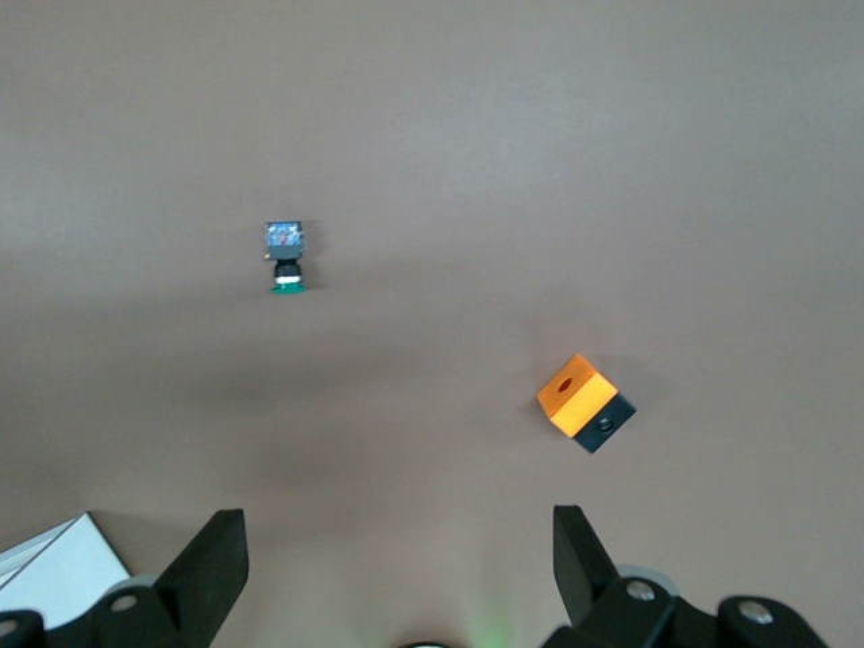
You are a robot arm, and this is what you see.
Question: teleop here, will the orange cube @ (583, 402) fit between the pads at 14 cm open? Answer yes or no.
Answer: Yes

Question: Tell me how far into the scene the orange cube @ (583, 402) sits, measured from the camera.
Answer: 55.6 cm

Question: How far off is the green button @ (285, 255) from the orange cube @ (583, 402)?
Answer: 35.5 cm

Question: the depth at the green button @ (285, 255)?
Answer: 56.0 cm

